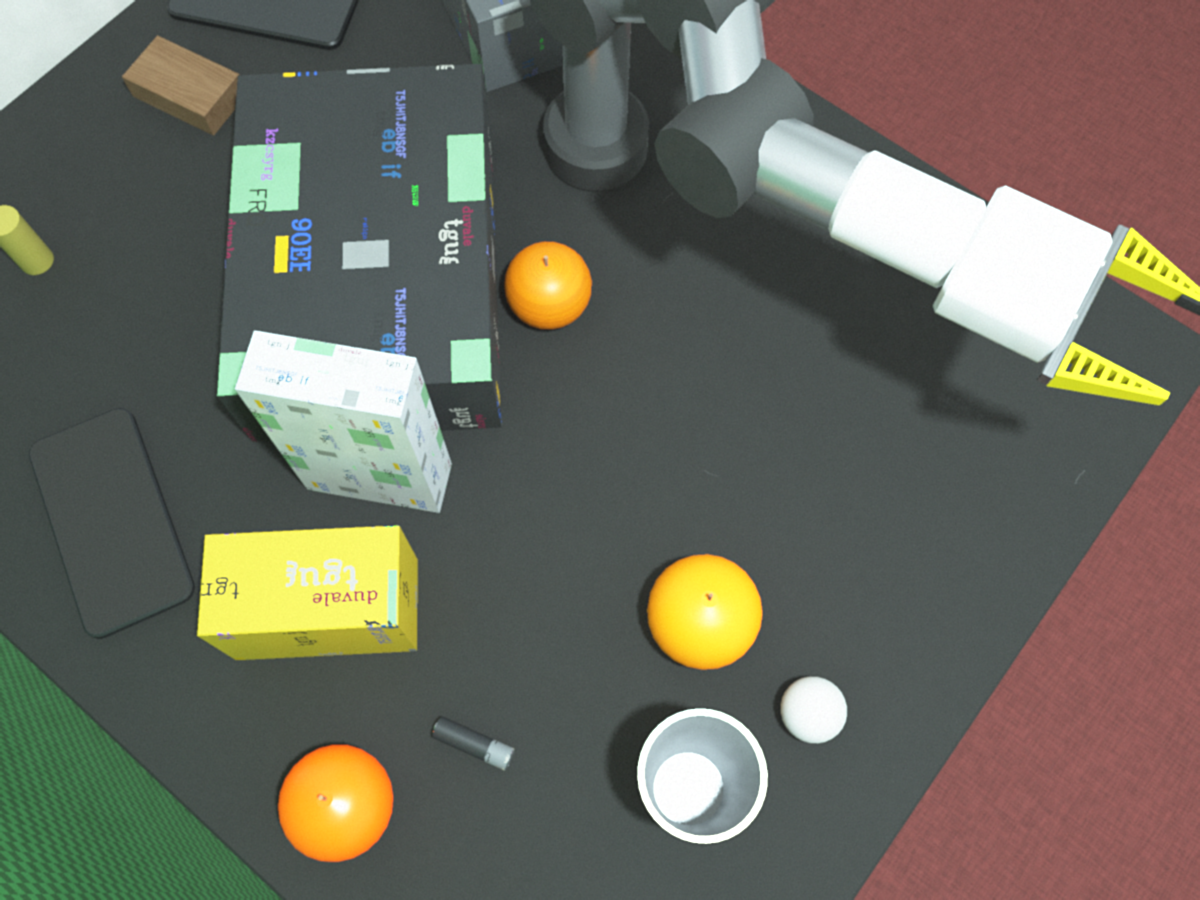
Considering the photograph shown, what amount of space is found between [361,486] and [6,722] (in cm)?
50.3

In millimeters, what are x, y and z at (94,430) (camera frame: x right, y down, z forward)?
(-346, -13, 767)

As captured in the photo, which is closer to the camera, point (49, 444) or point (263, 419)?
point (263, 419)

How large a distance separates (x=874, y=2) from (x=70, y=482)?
64.70 inches

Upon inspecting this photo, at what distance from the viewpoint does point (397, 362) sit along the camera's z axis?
24.06 inches

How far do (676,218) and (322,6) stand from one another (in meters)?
0.340

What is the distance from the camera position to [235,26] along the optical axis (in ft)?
2.934

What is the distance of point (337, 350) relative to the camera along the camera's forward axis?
2.013 feet

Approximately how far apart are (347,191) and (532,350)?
166mm

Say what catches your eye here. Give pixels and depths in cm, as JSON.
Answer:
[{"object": "ball", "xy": [813, 710], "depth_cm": 67.1}, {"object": "cup", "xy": [702, 776], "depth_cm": 69.1}]

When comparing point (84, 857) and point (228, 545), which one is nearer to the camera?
point (228, 545)

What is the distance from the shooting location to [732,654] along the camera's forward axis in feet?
2.217

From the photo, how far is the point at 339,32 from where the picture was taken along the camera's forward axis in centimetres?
89.1

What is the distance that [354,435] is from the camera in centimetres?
64.1

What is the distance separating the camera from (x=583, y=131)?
807 millimetres

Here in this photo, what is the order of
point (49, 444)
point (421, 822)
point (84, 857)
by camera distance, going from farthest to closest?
point (84, 857)
point (49, 444)
point (421, 822)

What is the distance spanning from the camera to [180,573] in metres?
0.731

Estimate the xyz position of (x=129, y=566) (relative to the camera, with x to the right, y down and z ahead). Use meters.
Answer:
(-0.307, 0.076, 0.732)
